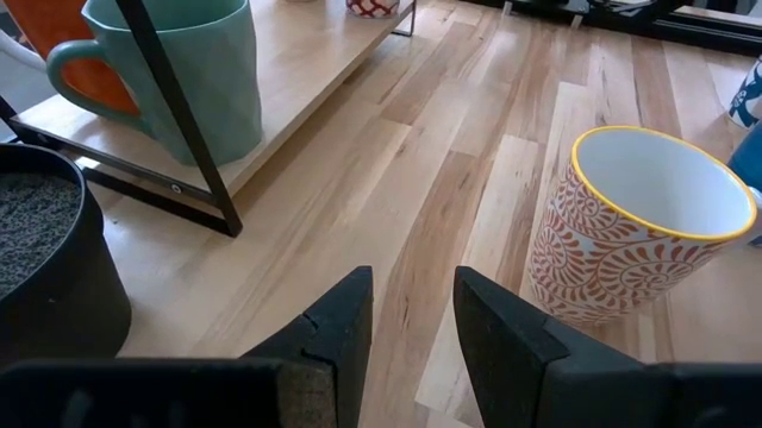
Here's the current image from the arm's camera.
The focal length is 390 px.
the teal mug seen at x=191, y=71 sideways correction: Left: 12.0 cm.
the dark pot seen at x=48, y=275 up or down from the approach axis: Down.
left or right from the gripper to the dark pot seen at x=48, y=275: Left.
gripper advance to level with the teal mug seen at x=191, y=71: 13.6 cm.
